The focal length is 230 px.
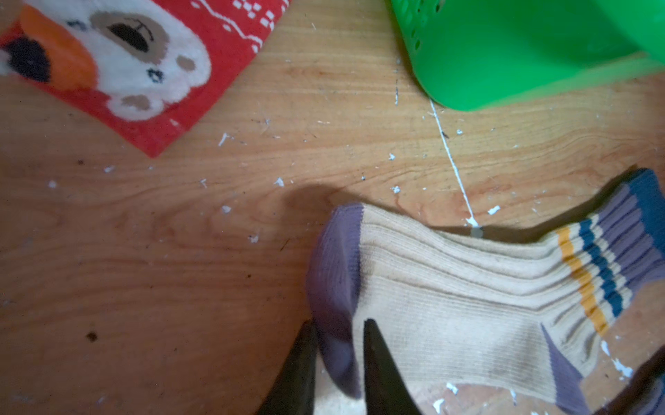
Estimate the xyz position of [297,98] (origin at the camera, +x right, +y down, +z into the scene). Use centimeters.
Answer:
(-2.1, -5.1, 12.5)

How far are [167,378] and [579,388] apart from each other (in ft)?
0.71

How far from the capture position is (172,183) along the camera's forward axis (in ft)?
0.34

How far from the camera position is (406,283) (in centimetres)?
12.2

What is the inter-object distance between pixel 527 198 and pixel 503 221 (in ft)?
0.10

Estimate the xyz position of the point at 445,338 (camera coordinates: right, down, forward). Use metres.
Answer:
(0.057, 0.068, 0.123)

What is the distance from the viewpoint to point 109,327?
88mm

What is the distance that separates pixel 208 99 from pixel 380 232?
0.10m

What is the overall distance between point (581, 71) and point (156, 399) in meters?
0.20

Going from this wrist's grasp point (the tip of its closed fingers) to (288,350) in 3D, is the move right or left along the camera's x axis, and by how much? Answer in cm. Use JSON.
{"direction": "left", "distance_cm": 2.1}

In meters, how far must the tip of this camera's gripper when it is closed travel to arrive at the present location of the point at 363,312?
0.02

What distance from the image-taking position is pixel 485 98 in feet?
0.41

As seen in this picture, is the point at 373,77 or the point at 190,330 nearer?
the point at 190,330

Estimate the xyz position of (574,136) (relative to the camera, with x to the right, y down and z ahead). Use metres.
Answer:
(0.191, -0.048, 0.186)

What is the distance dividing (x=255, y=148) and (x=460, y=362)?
148 millimetres

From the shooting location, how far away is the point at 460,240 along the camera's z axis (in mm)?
135

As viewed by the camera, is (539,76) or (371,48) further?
(371,48)

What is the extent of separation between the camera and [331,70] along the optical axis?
134 millimetres

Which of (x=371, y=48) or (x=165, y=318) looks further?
(x=371, y=48)

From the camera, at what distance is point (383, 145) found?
13.5 centimetres

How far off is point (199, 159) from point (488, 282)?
166mm

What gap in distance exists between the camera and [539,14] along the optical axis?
7.4 centimetres

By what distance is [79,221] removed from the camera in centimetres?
9.1

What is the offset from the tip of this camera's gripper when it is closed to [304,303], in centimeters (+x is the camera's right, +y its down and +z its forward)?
(-1.5, -0.5, 1.4)

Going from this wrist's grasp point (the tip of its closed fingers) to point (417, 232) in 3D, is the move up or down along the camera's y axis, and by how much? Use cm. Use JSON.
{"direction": "up", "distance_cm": 3.5}
